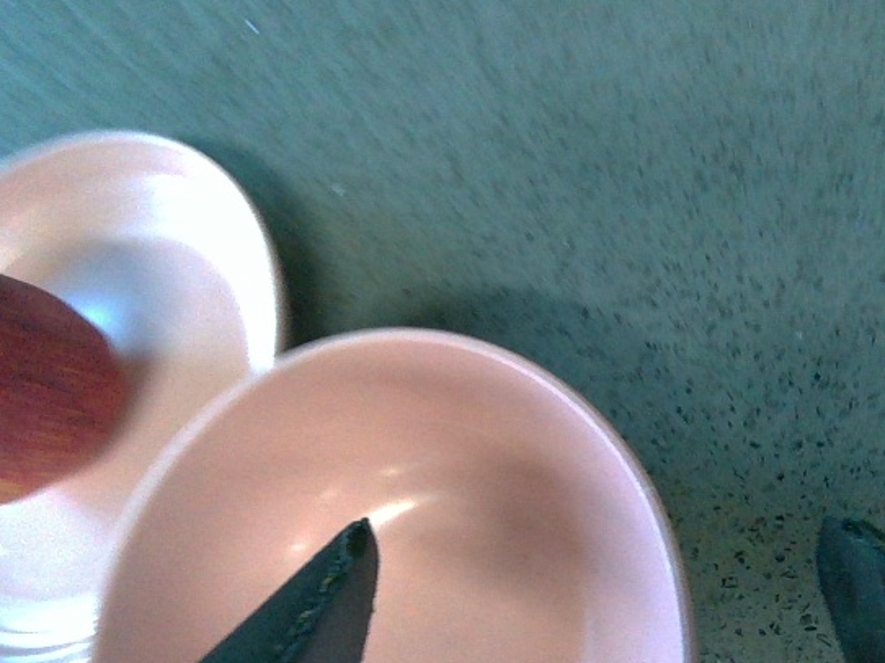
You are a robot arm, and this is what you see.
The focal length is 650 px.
How far ahead of the fingertips, along the gripper's axis, is the plate at (146, 250)? [centimeters] Leave out the unit.
17.3
Looking at the gripper, is the plate at (146, 250) off to its left or its right?
left
For alignment with the apple at (51, 405), is a rightward move of the end effector required? Reply YES or NO.
NO
Is the apple at (51, 405) beyond where the jaws end up after a 5 centimeters advance along their pointing direction? Reply YES or NO.
YES
